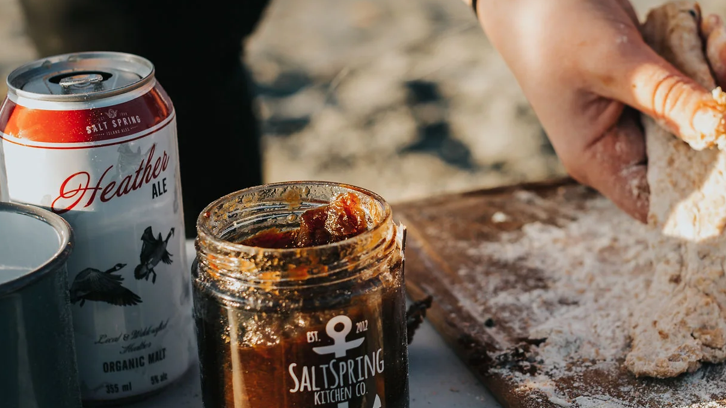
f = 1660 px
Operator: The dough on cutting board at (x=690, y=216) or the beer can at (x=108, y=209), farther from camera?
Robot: The dough on cutting board.
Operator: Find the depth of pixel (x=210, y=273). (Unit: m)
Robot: 0.572 meters.
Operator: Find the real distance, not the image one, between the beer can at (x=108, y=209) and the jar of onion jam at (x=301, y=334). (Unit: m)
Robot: 0.094 meters.
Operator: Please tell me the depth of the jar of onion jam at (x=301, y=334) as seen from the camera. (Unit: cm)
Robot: 56.3 centimeters.
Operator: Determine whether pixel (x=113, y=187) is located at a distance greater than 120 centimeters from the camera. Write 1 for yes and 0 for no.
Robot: 0
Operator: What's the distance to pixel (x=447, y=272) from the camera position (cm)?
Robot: 73.9 centimeters.
